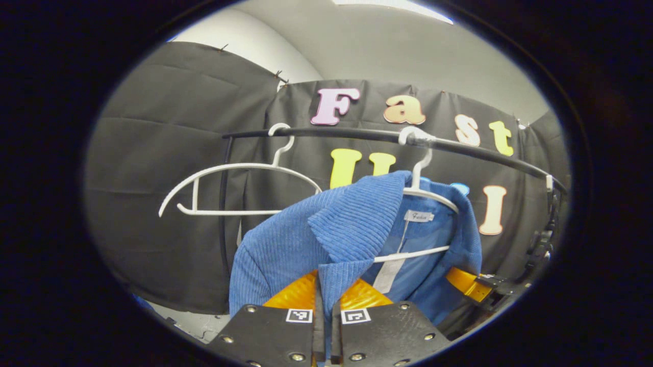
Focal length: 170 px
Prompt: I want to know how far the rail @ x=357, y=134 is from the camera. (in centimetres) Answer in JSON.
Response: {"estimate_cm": 24.2}

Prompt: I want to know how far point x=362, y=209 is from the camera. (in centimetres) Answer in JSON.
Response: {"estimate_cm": 14.3}

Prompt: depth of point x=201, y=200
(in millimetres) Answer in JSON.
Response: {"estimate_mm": 749}

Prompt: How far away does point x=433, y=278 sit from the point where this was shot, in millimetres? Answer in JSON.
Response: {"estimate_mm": 196}

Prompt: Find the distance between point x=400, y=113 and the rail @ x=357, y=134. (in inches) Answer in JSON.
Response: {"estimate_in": 31.4}

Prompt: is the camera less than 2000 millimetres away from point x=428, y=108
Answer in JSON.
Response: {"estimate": true}

